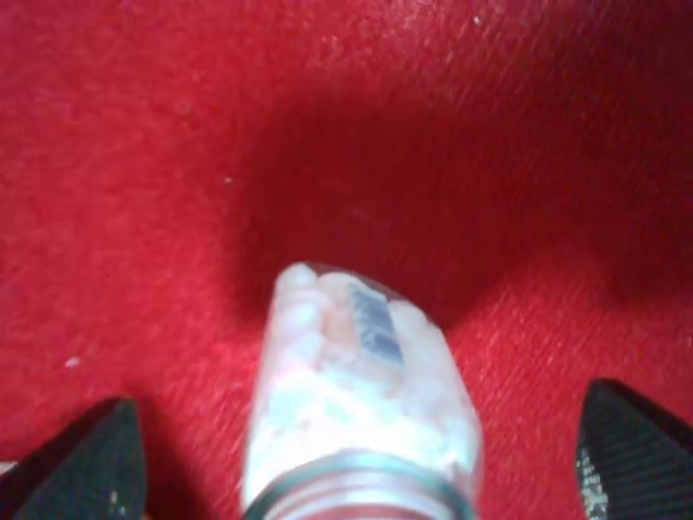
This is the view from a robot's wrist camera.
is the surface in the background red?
yes, it's red
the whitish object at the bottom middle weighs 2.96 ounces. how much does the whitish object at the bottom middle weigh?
2.96 ounces
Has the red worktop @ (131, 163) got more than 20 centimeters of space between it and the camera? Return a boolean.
False
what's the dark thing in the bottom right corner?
a gripper finger
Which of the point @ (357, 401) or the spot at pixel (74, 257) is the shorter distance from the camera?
point @ (357, 401)
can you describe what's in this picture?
a blurry whitish, shiny object with a small blue-grey patch sits between two dark gripper fingers over a speckled red surface.
